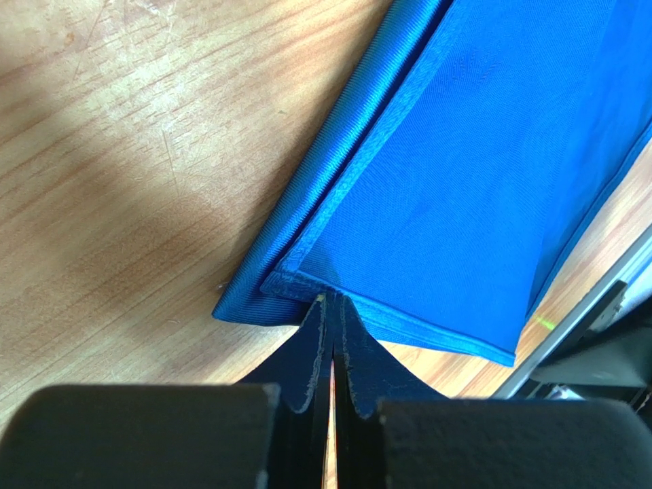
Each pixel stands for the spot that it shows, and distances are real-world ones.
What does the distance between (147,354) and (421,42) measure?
0.372ft

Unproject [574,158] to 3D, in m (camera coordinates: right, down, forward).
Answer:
(0.134, -0.046, 0.234)

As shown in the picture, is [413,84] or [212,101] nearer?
[212,101]

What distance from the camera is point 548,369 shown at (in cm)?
27.7

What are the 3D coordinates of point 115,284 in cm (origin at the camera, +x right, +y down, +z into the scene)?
(-4.8, 0.9, 10.2)

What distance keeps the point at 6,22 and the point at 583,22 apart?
0.196 meters

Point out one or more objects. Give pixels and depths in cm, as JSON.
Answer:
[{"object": "wood table", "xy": [49, 204], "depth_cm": 8.5}, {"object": "napkin", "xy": [477, 162], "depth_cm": 17.2}]

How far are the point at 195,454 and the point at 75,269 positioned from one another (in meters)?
0.079

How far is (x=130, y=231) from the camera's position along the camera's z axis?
0.098 m

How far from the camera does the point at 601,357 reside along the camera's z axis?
0.267 m

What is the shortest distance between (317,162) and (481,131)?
0.078 metres

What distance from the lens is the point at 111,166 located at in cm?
8.9

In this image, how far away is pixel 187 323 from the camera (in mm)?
121

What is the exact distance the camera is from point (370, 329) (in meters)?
0.172

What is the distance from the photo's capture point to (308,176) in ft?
0.392

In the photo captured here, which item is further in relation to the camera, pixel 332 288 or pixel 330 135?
pixel 332 288

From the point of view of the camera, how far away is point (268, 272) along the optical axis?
0.415 ft
